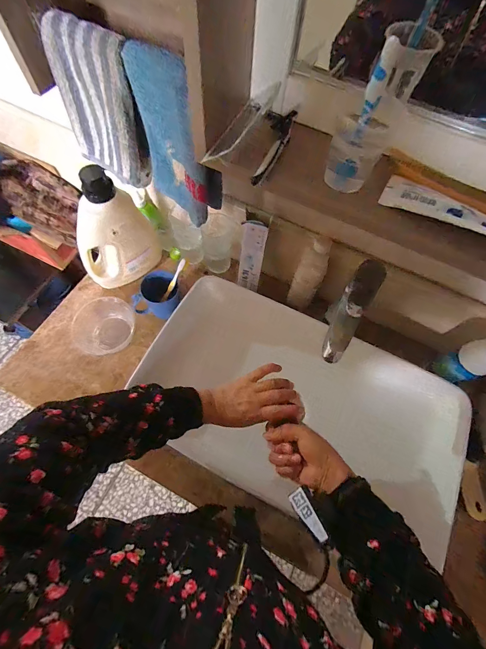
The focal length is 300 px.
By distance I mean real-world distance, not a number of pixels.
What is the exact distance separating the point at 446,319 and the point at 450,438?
240 millimetres

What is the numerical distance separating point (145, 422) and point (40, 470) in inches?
5.26

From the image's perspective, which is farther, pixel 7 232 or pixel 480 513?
pixel 7 232

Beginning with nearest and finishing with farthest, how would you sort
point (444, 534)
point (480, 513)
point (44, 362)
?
1. point (444, 534)
2. point (480, 513)
3. point (44, 362)

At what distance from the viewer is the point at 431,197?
0.352 m

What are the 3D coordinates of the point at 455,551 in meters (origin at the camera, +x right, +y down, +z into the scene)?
(0.389, 0.414, 0.554)

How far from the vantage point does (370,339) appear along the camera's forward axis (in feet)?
2.652

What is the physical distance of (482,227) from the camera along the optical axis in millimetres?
333

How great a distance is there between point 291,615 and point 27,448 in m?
0.264

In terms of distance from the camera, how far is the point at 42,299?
1.055m

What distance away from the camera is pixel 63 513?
0.262 m

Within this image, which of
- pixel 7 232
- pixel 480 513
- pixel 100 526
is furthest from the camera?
pixel 7 232

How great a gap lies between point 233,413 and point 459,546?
1.643ft

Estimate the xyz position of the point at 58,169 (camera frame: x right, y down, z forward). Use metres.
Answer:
(-0.525, -0.440, 0.861)

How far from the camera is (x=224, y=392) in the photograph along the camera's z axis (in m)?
0.490

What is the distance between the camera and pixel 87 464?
32.8cm

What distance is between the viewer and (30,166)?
0.863 metres

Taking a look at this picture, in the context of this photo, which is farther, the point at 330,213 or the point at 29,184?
the point at 29,184

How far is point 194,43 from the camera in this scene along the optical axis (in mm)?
289

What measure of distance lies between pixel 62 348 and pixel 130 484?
0.779 metres

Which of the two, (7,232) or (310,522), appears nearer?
(310,522)

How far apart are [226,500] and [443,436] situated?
1.432 feet

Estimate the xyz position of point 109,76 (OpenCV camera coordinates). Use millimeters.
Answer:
(-178, -332, 405)
